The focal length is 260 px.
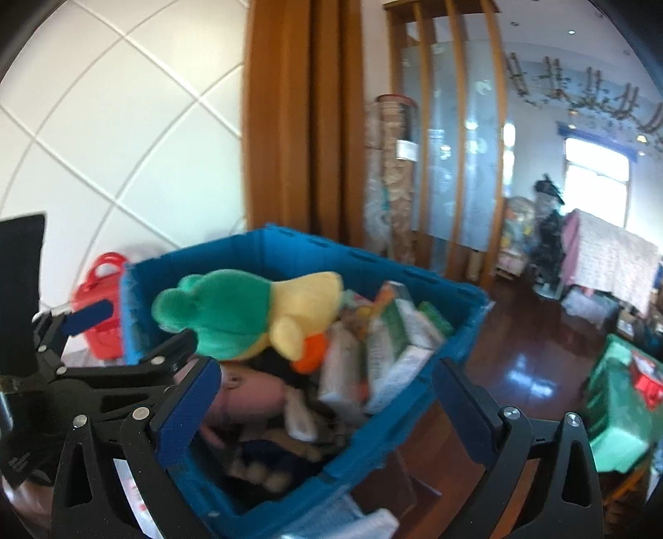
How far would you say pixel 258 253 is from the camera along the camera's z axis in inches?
26.44

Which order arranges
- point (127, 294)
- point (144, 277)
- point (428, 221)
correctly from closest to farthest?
point (127, 294) < point (144, 277) < point (428, 221)

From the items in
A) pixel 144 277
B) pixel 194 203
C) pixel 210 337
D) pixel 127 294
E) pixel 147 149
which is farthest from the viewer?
pixel 194 203

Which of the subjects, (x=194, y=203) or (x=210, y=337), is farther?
(x=194, y=203)

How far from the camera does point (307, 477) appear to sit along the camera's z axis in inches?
7.59

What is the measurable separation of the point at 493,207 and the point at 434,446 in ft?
4.16

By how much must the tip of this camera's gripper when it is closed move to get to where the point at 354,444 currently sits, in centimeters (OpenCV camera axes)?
(1.8, 7.4, 1.9)

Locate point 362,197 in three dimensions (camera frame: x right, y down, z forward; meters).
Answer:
(0.148, -0.347, 1.004)

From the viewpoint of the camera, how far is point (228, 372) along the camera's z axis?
22.0cm

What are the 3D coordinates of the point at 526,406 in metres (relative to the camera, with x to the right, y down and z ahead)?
(1.295, 0.809, 1.134)

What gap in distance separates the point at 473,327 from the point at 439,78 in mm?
1368

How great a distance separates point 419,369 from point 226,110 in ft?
2.94

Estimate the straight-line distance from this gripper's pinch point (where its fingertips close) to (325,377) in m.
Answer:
0.11

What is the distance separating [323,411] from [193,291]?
0.549ft

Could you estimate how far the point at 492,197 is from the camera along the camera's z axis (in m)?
0.99

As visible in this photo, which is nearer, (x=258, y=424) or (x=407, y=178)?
(x=258, y=424)

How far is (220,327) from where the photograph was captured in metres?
0.21

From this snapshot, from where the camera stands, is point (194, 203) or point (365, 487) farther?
point (194, 203)

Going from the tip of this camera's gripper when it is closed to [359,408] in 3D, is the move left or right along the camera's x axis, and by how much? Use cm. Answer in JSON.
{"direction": "right", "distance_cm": 2.8}

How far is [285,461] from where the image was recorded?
7.80 inches

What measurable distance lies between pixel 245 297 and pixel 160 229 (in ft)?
2.13

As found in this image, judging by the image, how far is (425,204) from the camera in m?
1.26

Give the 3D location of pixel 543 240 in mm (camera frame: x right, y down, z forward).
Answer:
(2667, -513, 2286)

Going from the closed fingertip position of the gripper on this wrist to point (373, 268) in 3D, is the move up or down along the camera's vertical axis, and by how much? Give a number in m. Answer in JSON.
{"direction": "up", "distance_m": 0.060}

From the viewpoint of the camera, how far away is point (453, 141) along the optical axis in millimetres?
1038

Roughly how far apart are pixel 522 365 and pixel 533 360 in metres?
0.16

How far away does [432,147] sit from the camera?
1136 mm
